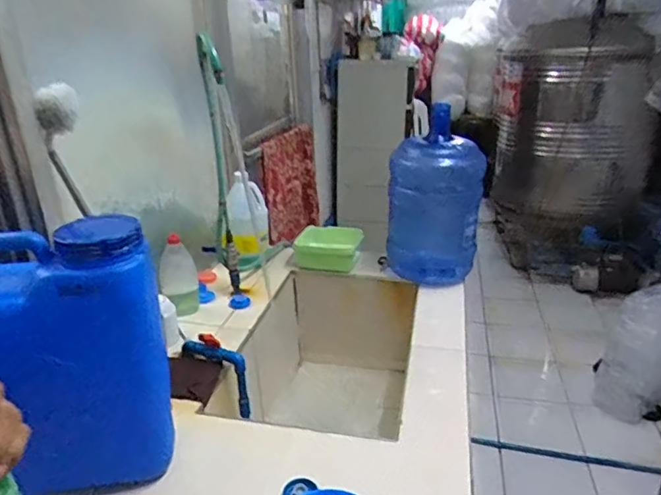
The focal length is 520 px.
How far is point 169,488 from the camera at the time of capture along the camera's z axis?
89.4 cm

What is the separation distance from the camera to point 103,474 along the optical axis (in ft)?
2.74

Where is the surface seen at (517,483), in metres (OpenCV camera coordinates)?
(0.655, 0.830, 1.835)

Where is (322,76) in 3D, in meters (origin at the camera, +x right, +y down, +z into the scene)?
(-0.042, -0.921, 2.803)

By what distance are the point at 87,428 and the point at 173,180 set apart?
87.7 centimetres

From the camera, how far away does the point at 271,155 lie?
6.620 feet

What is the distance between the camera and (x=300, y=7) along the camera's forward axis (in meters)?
2.37

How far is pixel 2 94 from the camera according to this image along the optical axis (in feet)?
2.67

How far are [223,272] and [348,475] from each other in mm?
756

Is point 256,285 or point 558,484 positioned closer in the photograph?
point 256,285

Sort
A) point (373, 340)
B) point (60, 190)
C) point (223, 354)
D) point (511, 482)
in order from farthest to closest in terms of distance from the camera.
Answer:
point (511, 482)
point (373, 340)
point (223, 354)
point (60, 190)

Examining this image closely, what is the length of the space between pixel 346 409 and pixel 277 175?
967 millimetres

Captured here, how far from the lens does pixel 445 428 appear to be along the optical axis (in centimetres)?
100.9

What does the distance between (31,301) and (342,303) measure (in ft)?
3.31

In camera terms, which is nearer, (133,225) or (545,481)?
(133,225)

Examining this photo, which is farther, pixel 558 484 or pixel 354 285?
pixel 558 484

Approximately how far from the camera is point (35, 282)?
726 millimetres

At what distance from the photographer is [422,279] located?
1554 millimetres

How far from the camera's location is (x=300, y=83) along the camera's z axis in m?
2.66

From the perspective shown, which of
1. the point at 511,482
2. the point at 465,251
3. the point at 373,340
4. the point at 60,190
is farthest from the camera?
the point at 511,482

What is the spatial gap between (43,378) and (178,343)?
1.605 feet

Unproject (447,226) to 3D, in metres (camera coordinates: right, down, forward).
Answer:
(0.323, -0.057, 1.436)

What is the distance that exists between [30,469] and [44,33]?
4.127 ft
